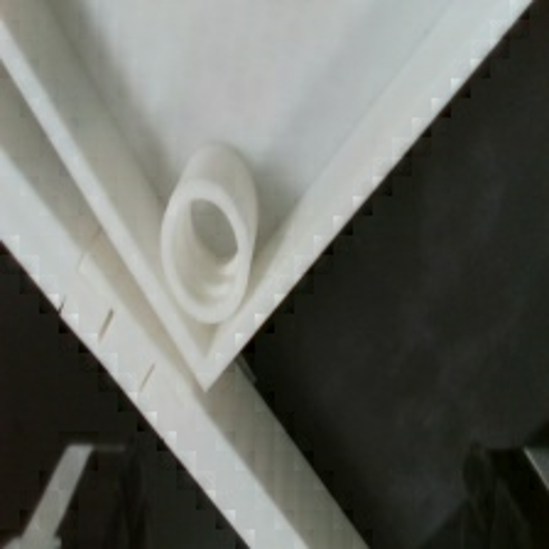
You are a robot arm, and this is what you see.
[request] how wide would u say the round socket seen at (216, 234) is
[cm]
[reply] Approximately 3.3 cm.
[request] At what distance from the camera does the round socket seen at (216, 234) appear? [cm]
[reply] 16.2 cm or so.
